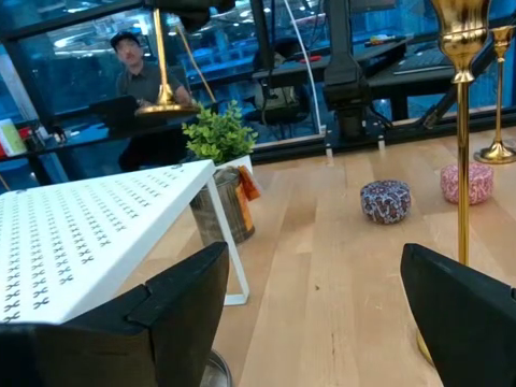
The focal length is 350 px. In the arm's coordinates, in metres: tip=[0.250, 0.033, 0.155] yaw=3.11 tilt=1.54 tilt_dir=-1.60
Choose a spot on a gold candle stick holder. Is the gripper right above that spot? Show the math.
Gold candle stick holder: at (463, 27)
Spot straight below the gripper: below the picture
Error right in the picture ≈ 0.101 m
Error up in the picture ≈ 0.116 m
Picture right, in the arm's axes = (cos(yaw), sin(yaw)) = (cos(3.11), sin(3.11)) = (-1.000, 0.032)
Picture up, in the arm's axes = (-sin(yaw), cos(yaw)) = (-0.032, -1.000)
Move = error right × picture right + error up × picture up = 0.101 × (-1.000, 0.032) + 0.116 × (-0.032, -1.000) = (-0.105, -0.113) m
Goal = tip + move = (0.250, 0.033) + (-0.105, -0.113) = (0.145, -0.080) m
Length of the move = √((-0.105)² + (-0.113)²) = 0.154 m
Lined up (within 0.02 m)? 0.154 ≥ 0.02, so no
